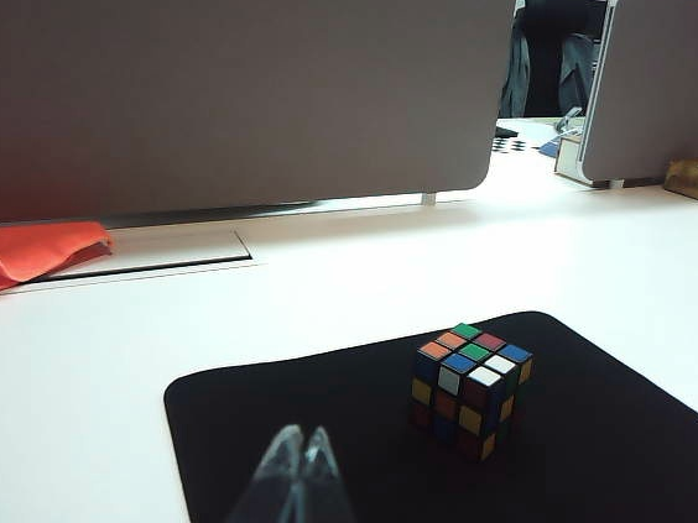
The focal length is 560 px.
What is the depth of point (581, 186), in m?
1.044
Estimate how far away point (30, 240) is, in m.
0.598
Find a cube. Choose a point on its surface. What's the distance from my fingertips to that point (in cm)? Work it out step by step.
Where the fingertips would meet: at (303, 452), depth ≈ 9.5 cm
Cube: at (469, 387), depth ≈ 34.9 cm
Forward = object depth - fingertip depth = 34.9 - 9.5 = 25.4 cm
Right of the fingertips ≈ 7.8 cm
Down from the fingertips ≈ 6.1 cm
Distance = sqrt(forward^2 + right^2 + down^2) = sqrt(25.4^2 + 7.8^2 + 6.1^2) = 27.3 cm
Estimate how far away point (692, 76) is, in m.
0.999
